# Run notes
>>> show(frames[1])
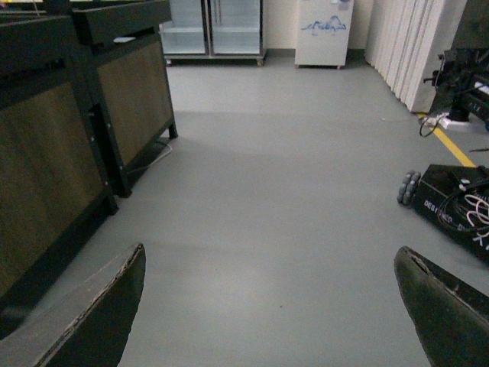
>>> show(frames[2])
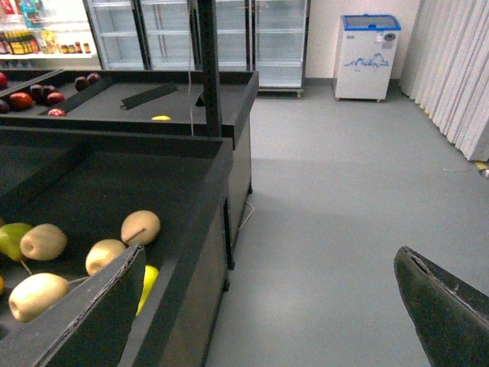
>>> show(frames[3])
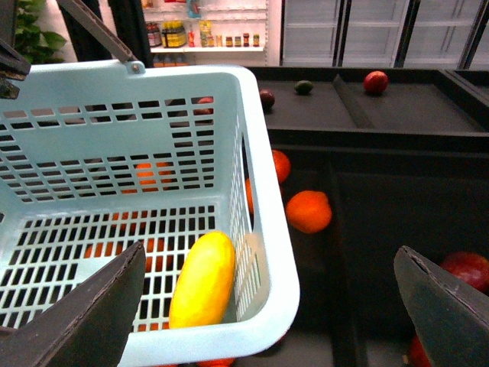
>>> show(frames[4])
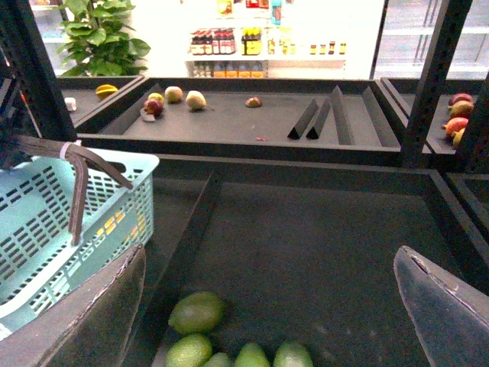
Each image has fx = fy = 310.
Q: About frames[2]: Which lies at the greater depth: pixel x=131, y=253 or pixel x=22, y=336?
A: pixel x=131, y=253
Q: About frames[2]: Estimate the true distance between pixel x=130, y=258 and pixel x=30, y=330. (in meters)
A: 0.029m
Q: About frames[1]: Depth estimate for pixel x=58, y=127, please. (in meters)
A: 0.988m
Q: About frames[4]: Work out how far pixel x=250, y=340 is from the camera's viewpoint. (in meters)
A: 0.498m
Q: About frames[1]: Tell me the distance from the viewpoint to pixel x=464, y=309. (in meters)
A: 0.072m
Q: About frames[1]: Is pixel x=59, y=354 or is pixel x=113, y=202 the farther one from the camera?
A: pixel x=113, y=202
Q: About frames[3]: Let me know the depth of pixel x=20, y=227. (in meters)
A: 0.416m
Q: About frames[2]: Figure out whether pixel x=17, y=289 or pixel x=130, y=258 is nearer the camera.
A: pixel x=130, y=258
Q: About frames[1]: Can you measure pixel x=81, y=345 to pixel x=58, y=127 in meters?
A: 1.109m
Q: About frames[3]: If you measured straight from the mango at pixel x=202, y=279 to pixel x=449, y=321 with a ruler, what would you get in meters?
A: 0.232m
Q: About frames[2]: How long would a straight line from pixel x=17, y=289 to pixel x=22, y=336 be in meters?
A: 0.603m
